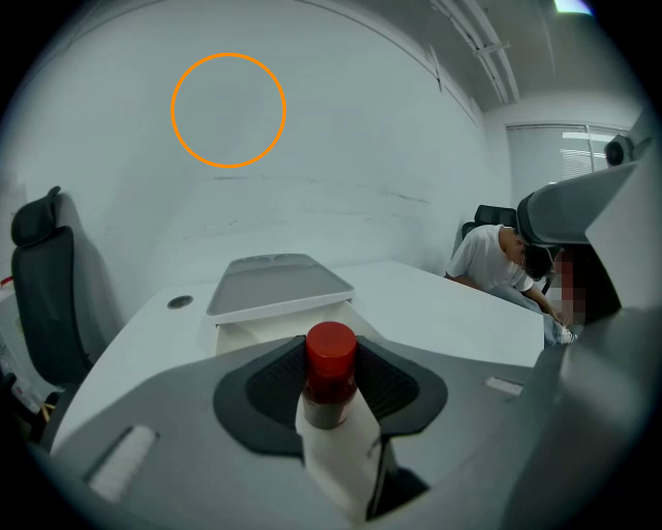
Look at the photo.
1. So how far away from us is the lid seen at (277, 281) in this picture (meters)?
Approximately 0.24 m
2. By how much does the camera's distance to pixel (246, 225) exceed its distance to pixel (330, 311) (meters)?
Approximately 0.22 m
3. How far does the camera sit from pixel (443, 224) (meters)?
Approximately 0.92 m
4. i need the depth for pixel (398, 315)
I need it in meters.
Approximately 0.29 m
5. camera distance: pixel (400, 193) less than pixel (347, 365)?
Nope
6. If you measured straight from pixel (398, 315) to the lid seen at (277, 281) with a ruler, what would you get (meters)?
Approximately 0.24 m
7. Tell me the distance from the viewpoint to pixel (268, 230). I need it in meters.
Approximately 0.46 m
